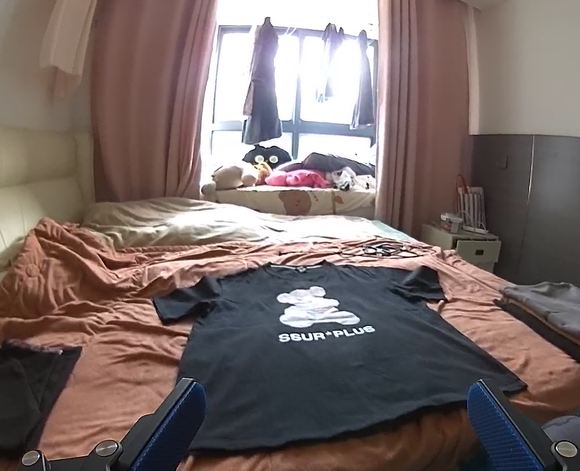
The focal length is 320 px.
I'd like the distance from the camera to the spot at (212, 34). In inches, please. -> Roughly 62.5 in
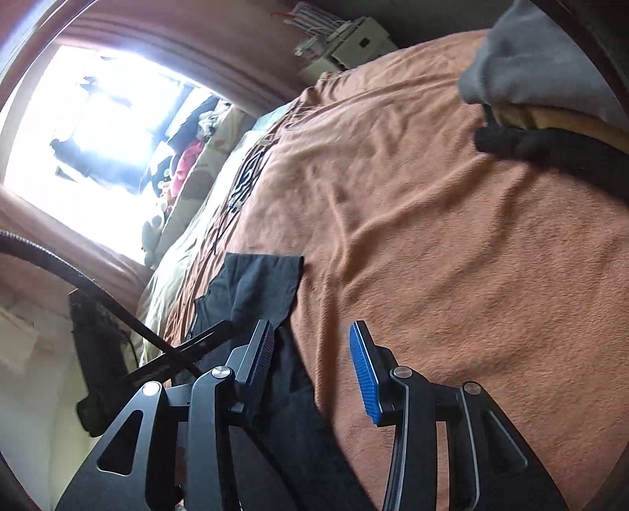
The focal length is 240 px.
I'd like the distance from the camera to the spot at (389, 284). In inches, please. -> Roughly 6.1 in
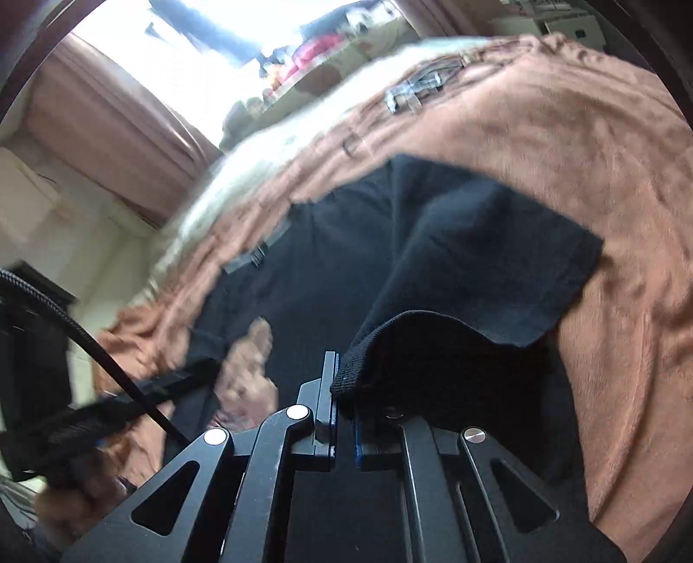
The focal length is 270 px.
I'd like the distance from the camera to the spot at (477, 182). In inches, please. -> Roughly 7.5 in
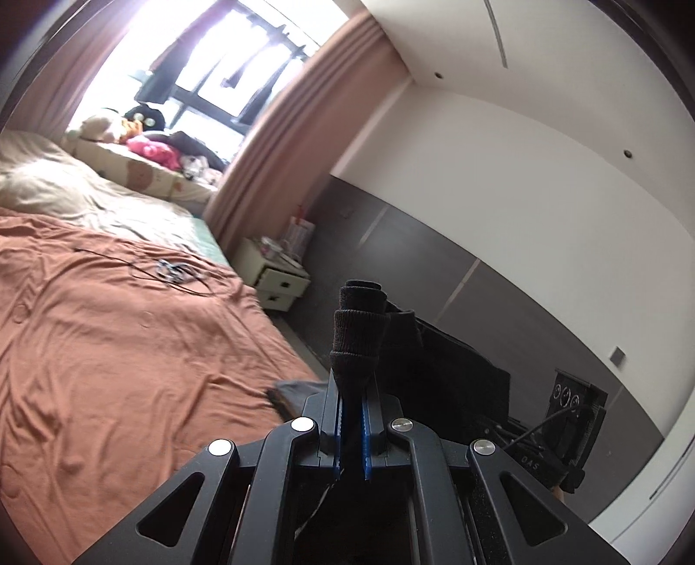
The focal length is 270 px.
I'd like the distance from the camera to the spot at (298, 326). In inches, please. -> Roughly 74.3 in
